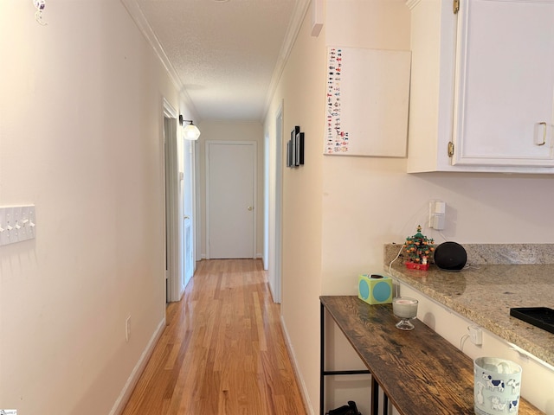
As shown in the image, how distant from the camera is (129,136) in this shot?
219 cm

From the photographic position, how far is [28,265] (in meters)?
1.17

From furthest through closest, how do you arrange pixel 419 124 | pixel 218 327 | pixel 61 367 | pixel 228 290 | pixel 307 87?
pixel 228 290, pixel 218 327, pixel 307 87, pixel 419 124, pixel 61 367

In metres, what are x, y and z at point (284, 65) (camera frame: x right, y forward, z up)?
(0.06, 3.10, 1.23)

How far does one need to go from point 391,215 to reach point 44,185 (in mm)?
1438

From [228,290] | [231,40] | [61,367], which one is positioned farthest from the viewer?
[228,290]

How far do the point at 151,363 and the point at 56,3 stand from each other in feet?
7.47

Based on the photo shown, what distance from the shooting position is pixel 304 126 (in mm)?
2207

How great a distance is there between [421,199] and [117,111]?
1662 millimetres

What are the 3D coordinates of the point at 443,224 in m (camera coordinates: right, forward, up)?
(0.79, 1.71, -0.08)

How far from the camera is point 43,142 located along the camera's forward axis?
1.25 meters

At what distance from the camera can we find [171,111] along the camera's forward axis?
139 inches

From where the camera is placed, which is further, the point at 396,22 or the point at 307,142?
the point at 307,142

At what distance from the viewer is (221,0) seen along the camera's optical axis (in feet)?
6.86

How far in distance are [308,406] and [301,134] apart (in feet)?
5.24

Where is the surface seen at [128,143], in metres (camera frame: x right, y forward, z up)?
(-0.90, 2.17, 0.39)

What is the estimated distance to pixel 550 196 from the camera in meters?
1.81

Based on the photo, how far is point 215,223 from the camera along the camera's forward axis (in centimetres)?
620

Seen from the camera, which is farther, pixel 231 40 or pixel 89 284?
pixel 231 40

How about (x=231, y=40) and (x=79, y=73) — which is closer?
(x=79, y=73)

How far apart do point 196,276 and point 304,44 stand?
373 centimetres

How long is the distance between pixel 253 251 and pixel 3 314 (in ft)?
17.3

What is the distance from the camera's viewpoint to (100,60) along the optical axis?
69.1 inches
